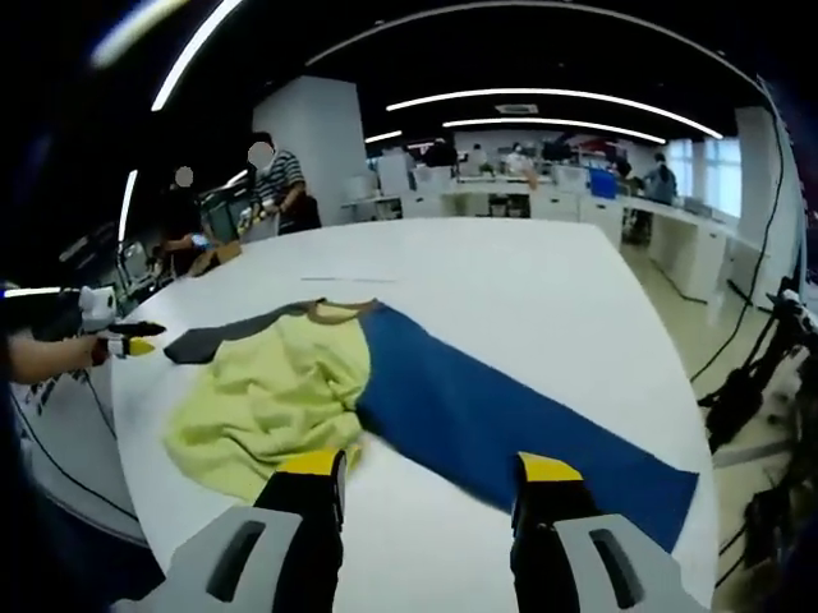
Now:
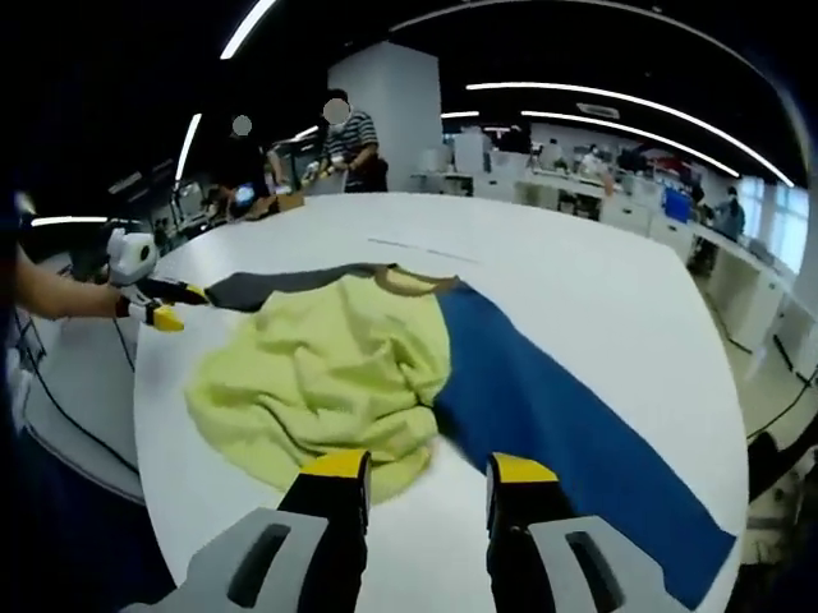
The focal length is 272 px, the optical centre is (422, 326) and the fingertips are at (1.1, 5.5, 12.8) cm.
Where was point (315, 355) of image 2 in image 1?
[262, 388]
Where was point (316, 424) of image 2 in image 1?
[269, 440]
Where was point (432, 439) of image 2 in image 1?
[362, 437]
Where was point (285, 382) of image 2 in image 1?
[243, 414]
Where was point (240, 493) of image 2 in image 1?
[220, 510]
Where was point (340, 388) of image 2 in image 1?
[283, 409]
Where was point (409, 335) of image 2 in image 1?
[332, 356]
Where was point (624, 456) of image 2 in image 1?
[545, 424]
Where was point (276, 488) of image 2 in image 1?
[246, 498]
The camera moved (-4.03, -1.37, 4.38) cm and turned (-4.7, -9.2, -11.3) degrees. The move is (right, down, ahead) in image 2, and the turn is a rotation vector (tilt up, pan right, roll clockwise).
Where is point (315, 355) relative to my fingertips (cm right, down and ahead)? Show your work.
In image 1: (262, 388)
Lens distortion: too large to triangulate
Depth ≈ 25.1 cm
Right of the camera ≈ -10.5 cm
Down from the camera ≈ 2.9 cm
Offset = (right, down, depth) − fingertips = (-10.5, 2.9, 25.1) − (1.1, 5.5, 12.8) = (-11.6, -2.6, 12.3) cm
If I closed now, would that point be between the fingertips? no
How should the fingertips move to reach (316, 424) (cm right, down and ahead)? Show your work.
In image 1: (269, 440)
Lens distortion: too large to triangulate
Depth ≈ 18.6 cm
Right of the camera ≈ -8.1 cm
Down from the camera ≈ 7.5 cm
Offset = (right, down, depth) − fingertips = (-8.1, 7.5, 18.6) − (1.1, 5.5, 12.8) = (-9.2, 2.0, 5.8) cm
If I closed now, would that point be between the fingertips? no
